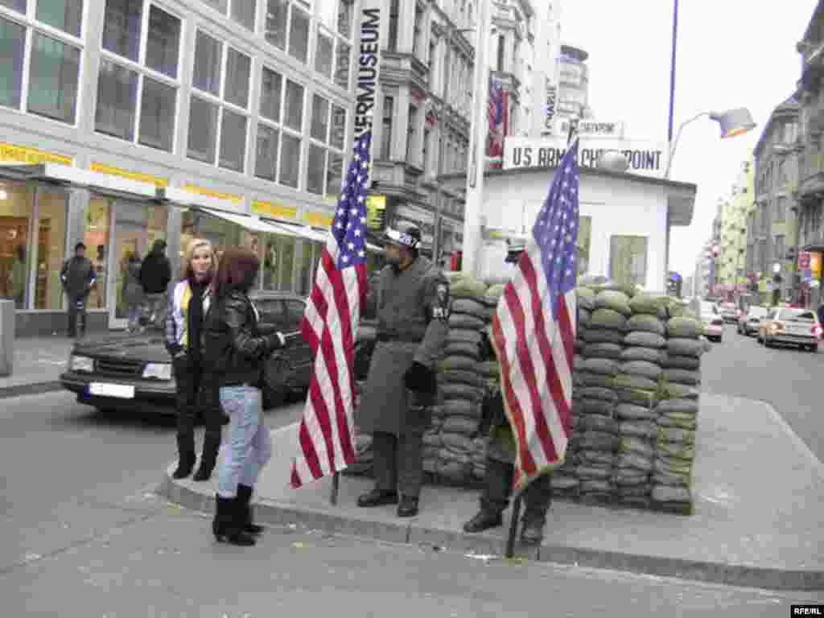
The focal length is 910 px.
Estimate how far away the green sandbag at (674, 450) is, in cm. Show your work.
Edges: (655, 448), (694, 452)
Real span ≈ 29.5 cm
Apparent span = √((694 − 655)² + (452 − 448)²) = 39 px
Distance = focal length × real span ÷ apparent span = 910 × 29.5 ÷ 39 = 688.3 cm
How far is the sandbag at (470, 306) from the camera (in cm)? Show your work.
Edges: (450, 303), (491, 311)
Real span ≈ 33.0 cm
Apparent span = √((491 − 450)² + (311 − 303)²) = 42 px
Distance = focal length × real span ÷ apparent span = 910 × 33.0 ÷ 42 = 715.0 cm
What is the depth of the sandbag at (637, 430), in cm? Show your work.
Edges: (618, 426), (655, 430)
Real span ≈ 28.3 cm
Apparent span = √((655 − 618)² + (430 − 426)²) = 37 px
Distance = focal length × real span ÷ apparent span = 910 × 28.3 ÷ 37 = 696.0 cm
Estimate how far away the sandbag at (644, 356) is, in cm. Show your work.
Edges: (621, 352), (662, 357)
Real span ≈ 32.1 cm
Apparent span = √((662 − 621)² + (357 − 352)²) = 41 px
Distance = focal length × real span ÷ apparent span = 910 × 32.1 ÷ 41 = 712.5 cm
